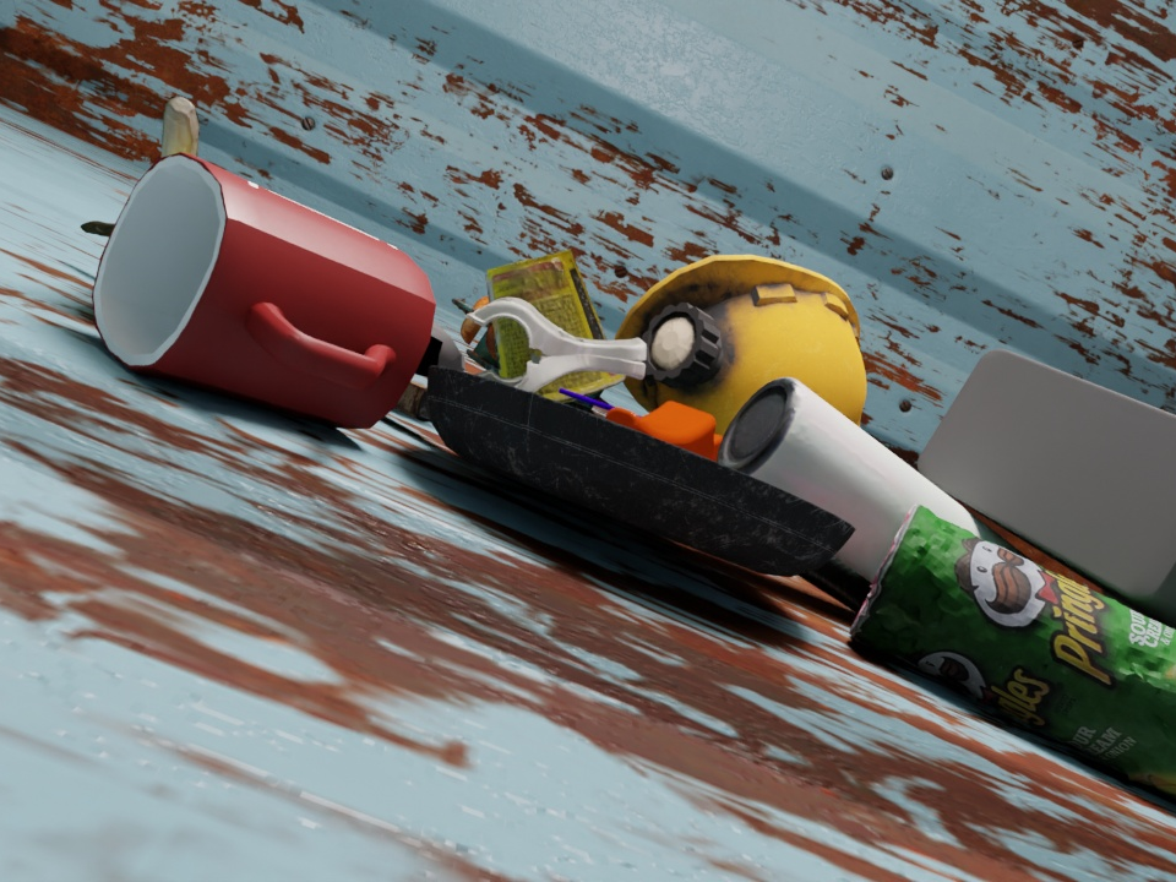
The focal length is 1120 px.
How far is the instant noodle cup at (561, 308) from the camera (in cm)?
85.7
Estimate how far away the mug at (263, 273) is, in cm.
43.7
